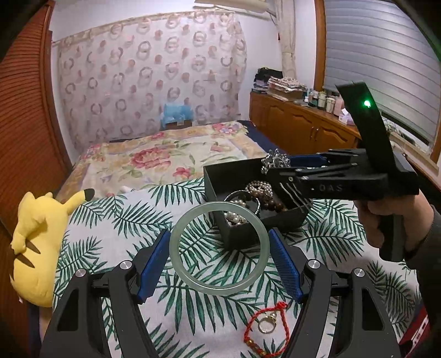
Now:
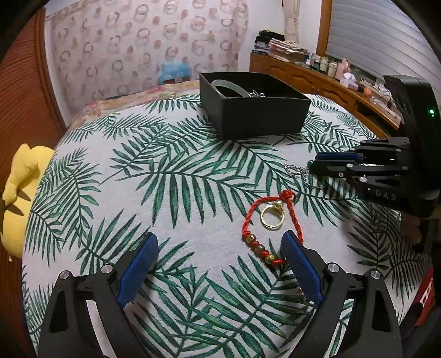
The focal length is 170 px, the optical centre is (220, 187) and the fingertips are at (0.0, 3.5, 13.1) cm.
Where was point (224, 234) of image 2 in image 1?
[231, 339]
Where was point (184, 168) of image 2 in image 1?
[196, 284]
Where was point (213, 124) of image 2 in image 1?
[219, 228]
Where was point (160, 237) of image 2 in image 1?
[183, 341]
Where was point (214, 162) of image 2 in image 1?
[221, 277]
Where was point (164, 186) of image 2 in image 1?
[182, 300]
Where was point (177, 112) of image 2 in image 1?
[183, 207]
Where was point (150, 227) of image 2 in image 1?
[174, 334]
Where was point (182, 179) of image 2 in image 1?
[195, 295]
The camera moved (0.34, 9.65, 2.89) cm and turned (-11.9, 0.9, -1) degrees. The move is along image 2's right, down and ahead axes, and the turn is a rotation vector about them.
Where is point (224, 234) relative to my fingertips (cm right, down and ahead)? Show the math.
Same point in image 1: (231, 339)
Lens distortion: too large to triangulate
Depth ≈ 12.9 cm
Right of the camera = (x - centre x) * depth / focal length = (224 - 220) * 12.9 / 170 = 0.3 cm
Down from the camera = (y - centre y) * depth / focal length = (234 - 187) * 12.9 / 170 = 3.6 cm
Offset = (right, down, depth) - fingertips = (0.3, 3.6, 12.9) - (0.0, 3.5, 13.1) = (0.3, 0.1, -0.2) cm
Between the fingers? yes
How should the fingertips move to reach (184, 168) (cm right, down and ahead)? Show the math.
Same point in image 1: (196, 284)
Lens distortion: too large to triangulate
Depth ≈ 17.1 cm
Right of the camera = (x - centre x) * depth / focal length = (184 - 220) * 17.1 / 170 = -3.6 cm
Down from the camera = (y - centre y) * depth / focal length = (168 - 187) * 17.1 / 170 = -1.9 cm
Offset = (right, down, depth) - fingertips = (-3.6, -1.9, 17.1) - (0.0, 3.5, 13.1) = (-3.6, -5.4, 4.0) cm
Between the fingers? no
